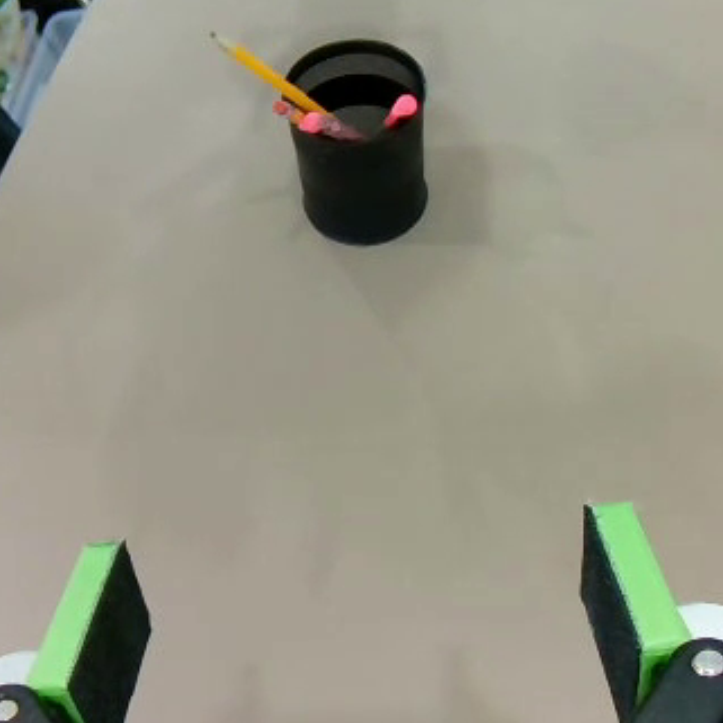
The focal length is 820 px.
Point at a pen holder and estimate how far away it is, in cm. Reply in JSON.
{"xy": [361, 185], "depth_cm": 46.8}
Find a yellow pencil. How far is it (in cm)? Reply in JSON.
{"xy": [296, 95], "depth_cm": 43.4}
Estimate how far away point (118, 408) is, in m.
0.479
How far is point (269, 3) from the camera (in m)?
0.645
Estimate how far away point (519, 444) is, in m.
0.447
